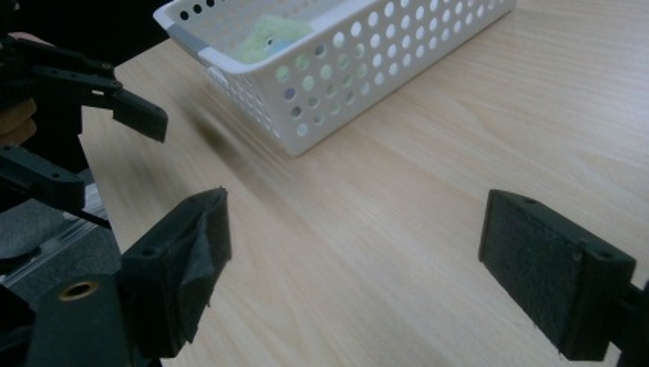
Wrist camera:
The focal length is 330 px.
distance camera to the basket located at (345, 69) = 9.2 inches.
depth reading for point (388, 17) = 9.1 inches.
dist point (371, 289) to the basket located at (345, 69) = 5.8 inches.
point (302, 127)-to-point (133, 144) depth gap = 3.6 inches.
distance to point (267, 138) minus distance to point (167, 294) = 8.6 inches.
camera depth of point (409, 312) = 6.4 inches.
point (371, 289) range from camera = 6.9 inches.
